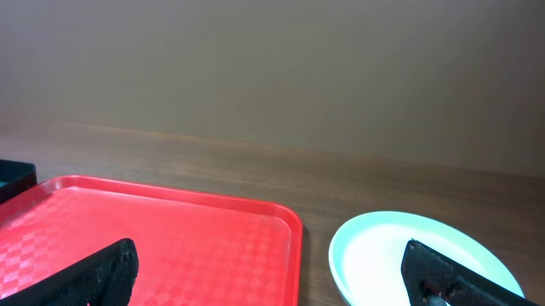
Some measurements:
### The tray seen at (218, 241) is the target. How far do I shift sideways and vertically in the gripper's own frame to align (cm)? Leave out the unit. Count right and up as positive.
(-6.7, -18.0)

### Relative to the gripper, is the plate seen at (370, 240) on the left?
no

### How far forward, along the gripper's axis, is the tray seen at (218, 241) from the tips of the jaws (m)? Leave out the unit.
0.201

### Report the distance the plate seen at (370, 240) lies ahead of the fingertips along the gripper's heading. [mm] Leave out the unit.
208

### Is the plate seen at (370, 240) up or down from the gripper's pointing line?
down

